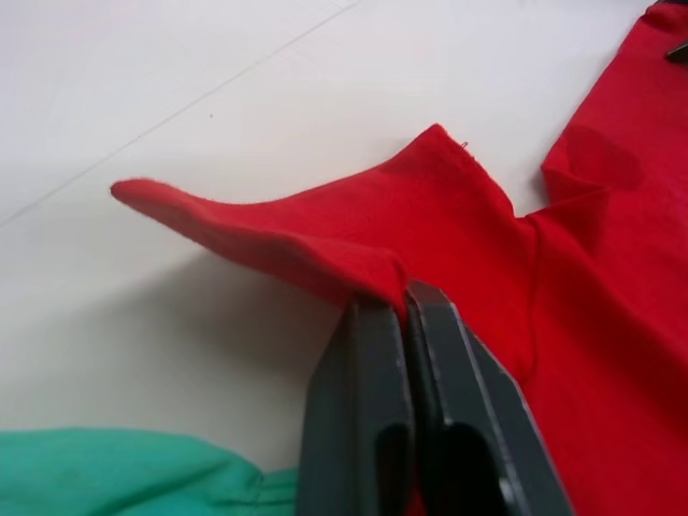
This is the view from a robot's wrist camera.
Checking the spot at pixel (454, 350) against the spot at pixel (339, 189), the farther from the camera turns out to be the spot at pixel (339, 189).
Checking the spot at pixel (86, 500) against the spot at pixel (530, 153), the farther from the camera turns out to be the spot at pixel (530, 153).
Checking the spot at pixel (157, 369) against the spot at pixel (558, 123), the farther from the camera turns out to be the spot at pixel (558, 123).
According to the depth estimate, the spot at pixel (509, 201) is 5.3 inches from the camera.
